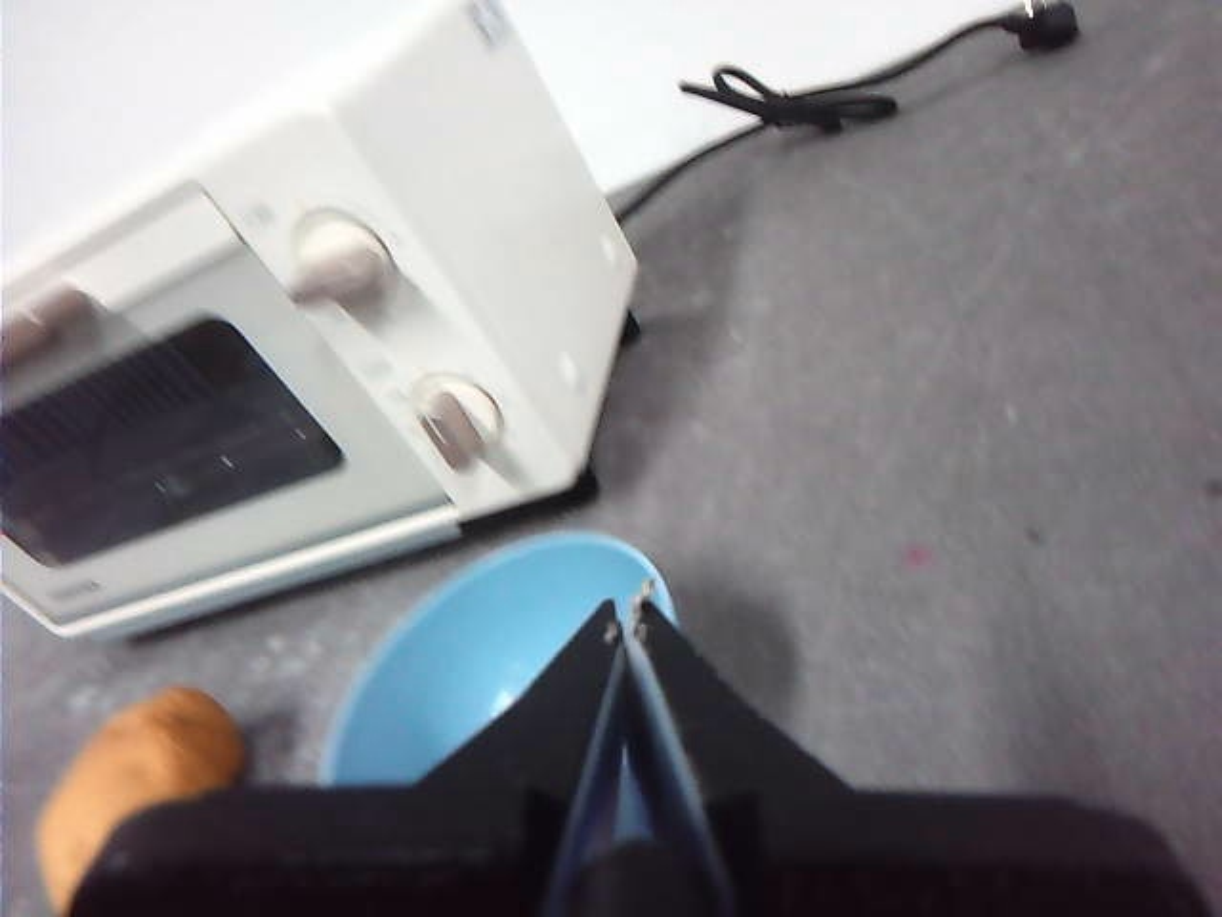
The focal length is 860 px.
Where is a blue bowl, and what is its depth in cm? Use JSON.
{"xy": [482, 639], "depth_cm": 31.9}
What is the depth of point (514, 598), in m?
0.317
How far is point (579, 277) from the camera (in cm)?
43.7
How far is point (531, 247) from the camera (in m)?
0.396
